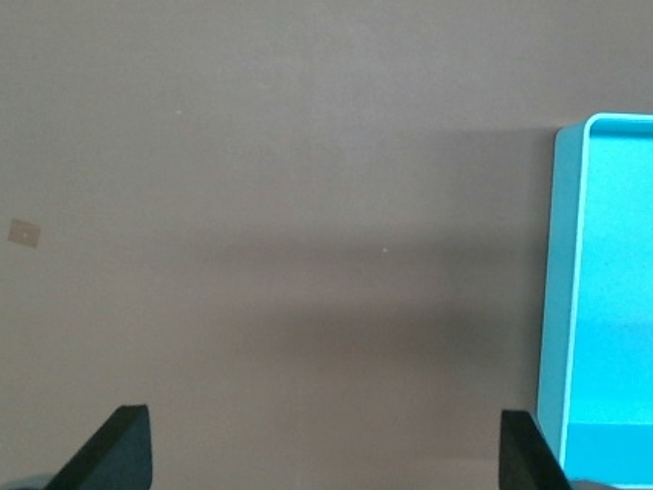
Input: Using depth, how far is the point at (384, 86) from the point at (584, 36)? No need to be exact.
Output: approx. 20 cm
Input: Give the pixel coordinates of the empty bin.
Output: (558, 298)
